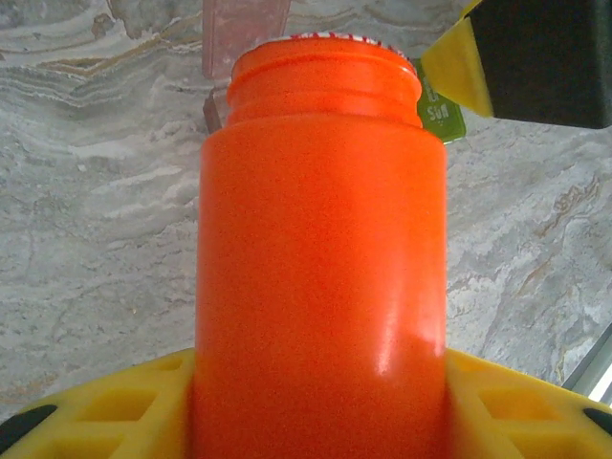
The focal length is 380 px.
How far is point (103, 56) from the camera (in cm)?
14.2
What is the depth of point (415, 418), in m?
0.063
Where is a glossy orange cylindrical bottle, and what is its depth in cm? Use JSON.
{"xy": [319, 334], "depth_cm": 5.9}
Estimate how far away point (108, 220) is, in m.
0.137
